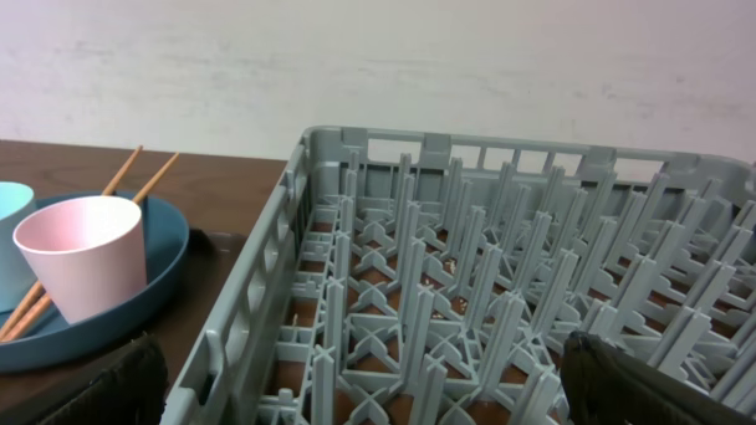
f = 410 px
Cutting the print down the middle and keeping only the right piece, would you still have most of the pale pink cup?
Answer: no
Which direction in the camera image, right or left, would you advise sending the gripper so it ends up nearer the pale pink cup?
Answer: left
